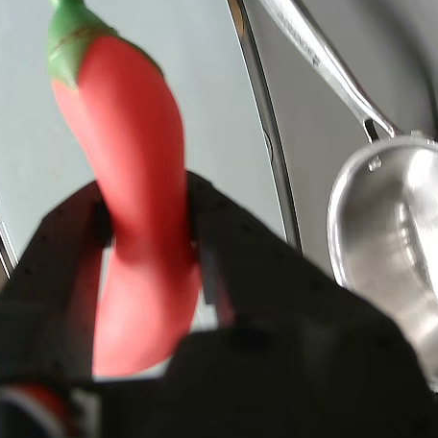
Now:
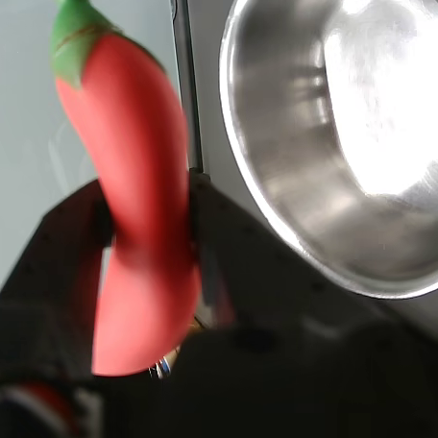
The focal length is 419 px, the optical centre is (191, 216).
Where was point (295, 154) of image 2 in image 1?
[391, 291]
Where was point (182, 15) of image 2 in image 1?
[280, 165]
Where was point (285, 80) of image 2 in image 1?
[380, 233]
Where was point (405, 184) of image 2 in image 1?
out of view
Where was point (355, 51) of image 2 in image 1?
[431, 199]
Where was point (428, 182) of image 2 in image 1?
out of view
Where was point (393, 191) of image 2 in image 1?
out of view
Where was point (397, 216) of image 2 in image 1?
out of view
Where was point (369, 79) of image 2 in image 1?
out of view
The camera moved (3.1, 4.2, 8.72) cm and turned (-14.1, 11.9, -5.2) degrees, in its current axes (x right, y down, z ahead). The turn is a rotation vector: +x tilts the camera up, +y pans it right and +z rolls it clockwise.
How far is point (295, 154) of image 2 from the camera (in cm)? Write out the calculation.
Same point in image 1: (391, 291)
Lens distortion: too large to triangulate
Depth by eye ≈ 32.0 cm
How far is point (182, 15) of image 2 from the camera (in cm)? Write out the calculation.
Same point in image 1: (280, 165)
Lens distortion: too large to triangulate
Depth by eye ≈ 45.4 cm
